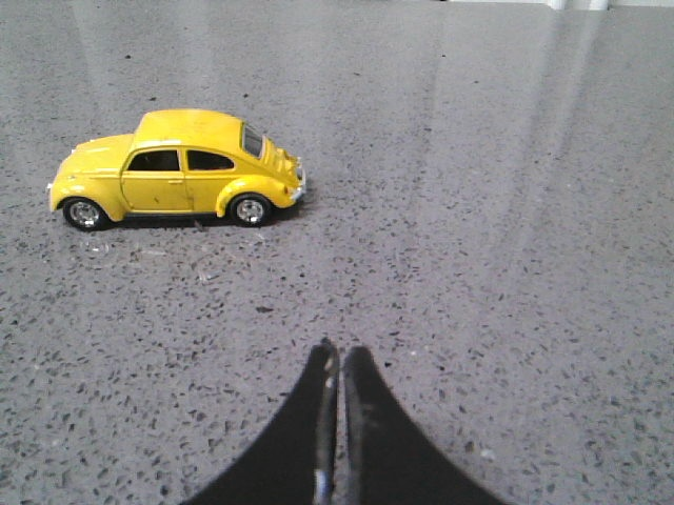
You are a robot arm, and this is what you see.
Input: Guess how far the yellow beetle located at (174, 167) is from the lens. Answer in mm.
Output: about 215 mm
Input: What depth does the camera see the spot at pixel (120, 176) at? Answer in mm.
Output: about 214 mm
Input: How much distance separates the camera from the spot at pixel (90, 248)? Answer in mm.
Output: about 215 mm
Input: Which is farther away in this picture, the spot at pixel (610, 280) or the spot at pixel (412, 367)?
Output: the spot at pixel (610, 280)
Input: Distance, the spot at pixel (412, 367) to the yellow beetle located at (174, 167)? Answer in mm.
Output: about 126 mm
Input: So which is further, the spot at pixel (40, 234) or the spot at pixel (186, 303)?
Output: the spot at pixel (40, 234)
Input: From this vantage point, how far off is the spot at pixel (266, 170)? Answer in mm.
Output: about 224 mm
